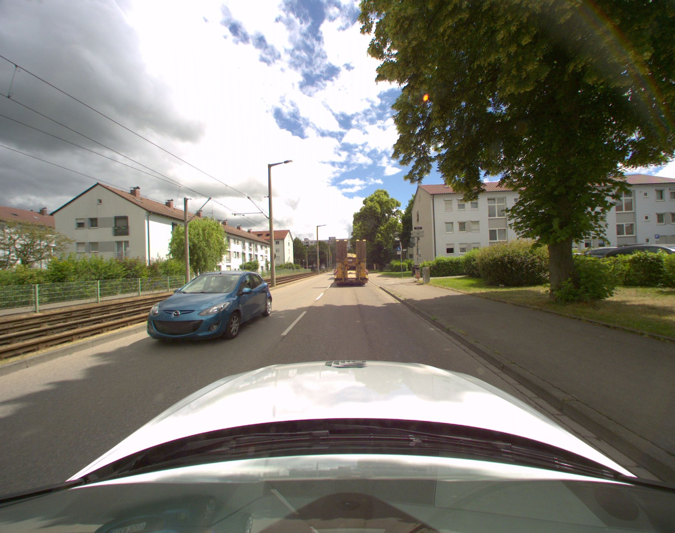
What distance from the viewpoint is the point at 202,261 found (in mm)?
29140

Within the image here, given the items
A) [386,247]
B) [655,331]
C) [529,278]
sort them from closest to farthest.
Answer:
1. [655,331]
2. [529,278]
3. [386,247]

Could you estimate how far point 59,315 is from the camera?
10.00 metres

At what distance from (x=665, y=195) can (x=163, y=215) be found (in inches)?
2311

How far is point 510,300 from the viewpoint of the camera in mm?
8100

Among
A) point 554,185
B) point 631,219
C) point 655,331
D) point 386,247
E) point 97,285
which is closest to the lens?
point 655,331

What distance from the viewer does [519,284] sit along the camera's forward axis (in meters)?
11.9

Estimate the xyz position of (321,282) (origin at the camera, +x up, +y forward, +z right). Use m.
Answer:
(-1.69, 24.83, -2.05)

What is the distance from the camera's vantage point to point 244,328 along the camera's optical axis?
6.06m

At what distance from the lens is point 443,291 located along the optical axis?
1230cm

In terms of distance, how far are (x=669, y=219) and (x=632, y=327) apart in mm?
40101

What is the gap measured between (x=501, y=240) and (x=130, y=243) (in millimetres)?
36086

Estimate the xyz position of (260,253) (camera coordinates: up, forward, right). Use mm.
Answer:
(2979, 63450, -20635)

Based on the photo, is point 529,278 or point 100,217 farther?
point 100,217

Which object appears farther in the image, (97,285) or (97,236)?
(97,236)

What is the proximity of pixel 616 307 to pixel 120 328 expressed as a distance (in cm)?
1268

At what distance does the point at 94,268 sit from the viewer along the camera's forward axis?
50.3 feet

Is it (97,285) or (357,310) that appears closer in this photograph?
(357,310)

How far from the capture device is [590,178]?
678 centimetres

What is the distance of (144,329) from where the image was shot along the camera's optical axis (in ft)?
20.5

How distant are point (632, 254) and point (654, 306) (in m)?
5.56

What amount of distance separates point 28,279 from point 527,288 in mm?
22477

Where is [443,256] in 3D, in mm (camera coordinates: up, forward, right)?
(967, 29453, 11787)
